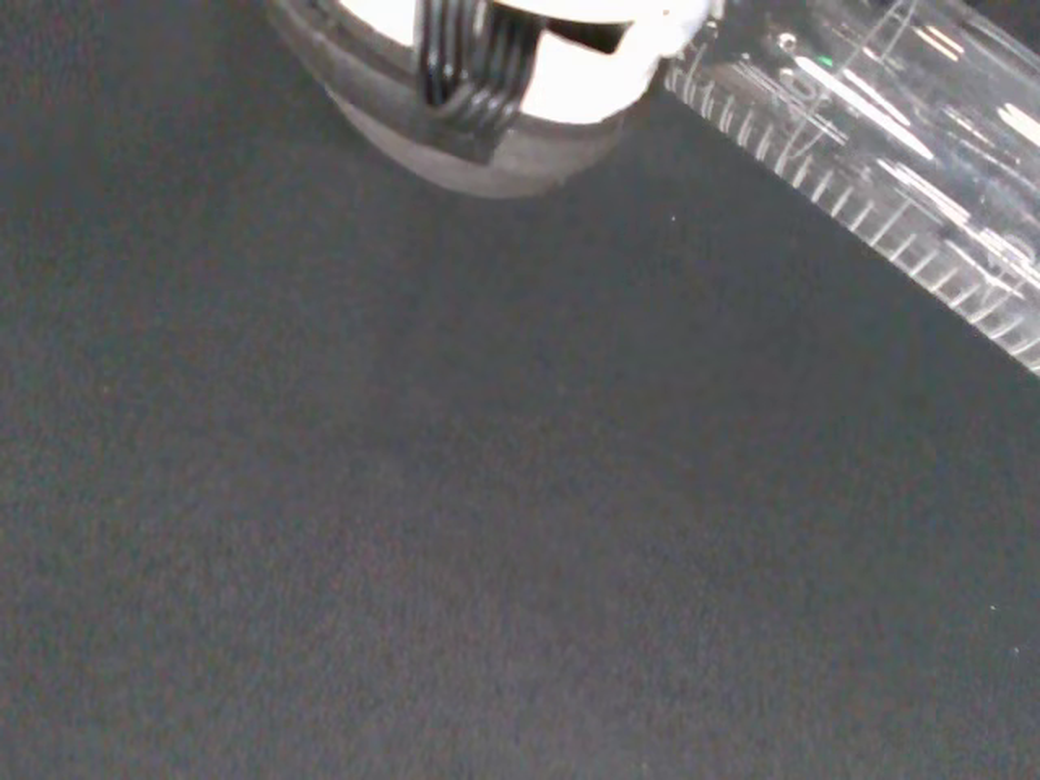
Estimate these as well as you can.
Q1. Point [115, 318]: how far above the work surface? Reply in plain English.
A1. Its height is 0 mm.

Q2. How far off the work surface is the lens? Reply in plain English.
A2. It's 284 mm up.

